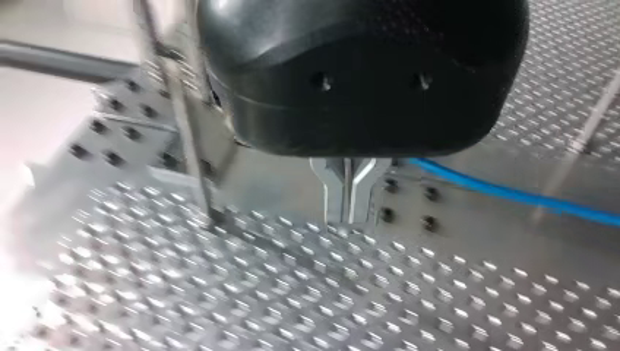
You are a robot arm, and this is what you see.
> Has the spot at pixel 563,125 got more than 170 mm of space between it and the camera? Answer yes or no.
yes
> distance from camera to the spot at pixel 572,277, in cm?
The depth is 29.7 cm.
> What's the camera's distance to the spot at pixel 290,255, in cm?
Approximately 29.5 cm.
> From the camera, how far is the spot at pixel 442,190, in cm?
That's 34.3 cm.
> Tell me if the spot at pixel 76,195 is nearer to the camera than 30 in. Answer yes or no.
yes
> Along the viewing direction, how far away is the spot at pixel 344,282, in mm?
Around 283 mm.
